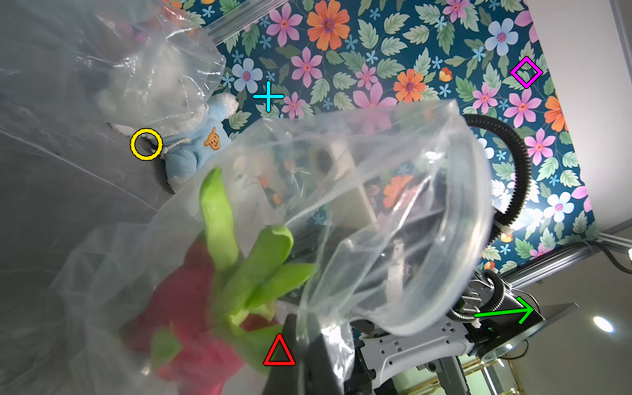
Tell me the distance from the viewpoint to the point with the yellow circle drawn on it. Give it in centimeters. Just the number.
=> 35.1
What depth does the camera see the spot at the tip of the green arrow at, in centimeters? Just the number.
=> 33.8
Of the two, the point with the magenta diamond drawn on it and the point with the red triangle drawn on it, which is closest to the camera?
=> point with the red triangle drawn on it
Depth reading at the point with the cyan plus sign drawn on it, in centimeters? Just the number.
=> 64.4
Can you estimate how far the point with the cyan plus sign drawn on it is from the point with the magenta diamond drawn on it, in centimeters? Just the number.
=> 74.2
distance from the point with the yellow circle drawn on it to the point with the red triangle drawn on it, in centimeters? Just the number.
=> 39.3
